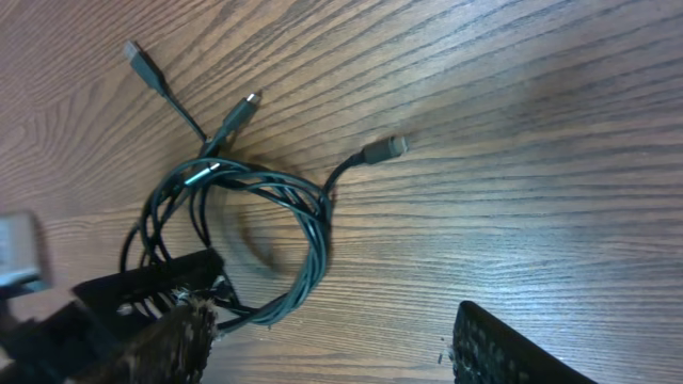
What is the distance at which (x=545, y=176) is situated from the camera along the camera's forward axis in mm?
174

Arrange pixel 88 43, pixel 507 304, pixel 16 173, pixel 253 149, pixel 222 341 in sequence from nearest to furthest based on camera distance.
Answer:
pixel 507 304
pixel 253 149
pixel 88 43
pixel 222 341
pixel 16 173

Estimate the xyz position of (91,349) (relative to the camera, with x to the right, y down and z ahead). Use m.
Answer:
(-0.130, 0.084, 0.181)

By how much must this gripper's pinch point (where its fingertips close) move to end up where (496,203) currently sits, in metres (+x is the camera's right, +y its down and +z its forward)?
(0.087, -0.028, 0.095)

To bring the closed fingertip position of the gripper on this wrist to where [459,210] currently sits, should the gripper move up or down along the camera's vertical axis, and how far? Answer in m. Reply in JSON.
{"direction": "up", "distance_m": 0.023}

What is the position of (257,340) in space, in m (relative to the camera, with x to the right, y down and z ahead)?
(-0.083, 0.154, 0.353)

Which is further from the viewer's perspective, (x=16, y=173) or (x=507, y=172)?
(x=16, y=173)

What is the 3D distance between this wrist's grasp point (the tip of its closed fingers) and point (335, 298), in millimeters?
189

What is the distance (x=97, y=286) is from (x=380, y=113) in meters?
0.183

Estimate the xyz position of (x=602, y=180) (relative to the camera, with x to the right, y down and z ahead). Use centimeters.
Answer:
(12.6, -0.4, 16.3)

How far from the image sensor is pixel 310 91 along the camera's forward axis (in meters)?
0.217

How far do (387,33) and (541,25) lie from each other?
0.235ft

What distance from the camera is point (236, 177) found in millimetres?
257

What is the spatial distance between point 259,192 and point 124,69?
0.541 feet

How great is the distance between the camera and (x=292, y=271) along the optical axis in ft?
0.943

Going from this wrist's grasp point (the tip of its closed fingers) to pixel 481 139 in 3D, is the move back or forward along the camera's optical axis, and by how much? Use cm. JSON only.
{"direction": "forward", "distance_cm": 8.6}

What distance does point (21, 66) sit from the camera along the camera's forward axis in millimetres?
361

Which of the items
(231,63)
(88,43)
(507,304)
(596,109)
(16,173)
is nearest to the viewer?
(596,109)

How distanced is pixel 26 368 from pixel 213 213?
0.527ft

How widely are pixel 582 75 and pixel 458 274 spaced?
12.8 centimetres

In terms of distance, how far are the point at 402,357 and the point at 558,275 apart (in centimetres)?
13.5

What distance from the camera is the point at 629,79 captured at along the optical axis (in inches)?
5.71

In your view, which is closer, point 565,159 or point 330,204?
point 565,159

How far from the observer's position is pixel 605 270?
178mm

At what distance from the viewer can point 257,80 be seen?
232 mm

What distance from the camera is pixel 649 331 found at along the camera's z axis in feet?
0.587

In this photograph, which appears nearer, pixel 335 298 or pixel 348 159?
pixel 348 159
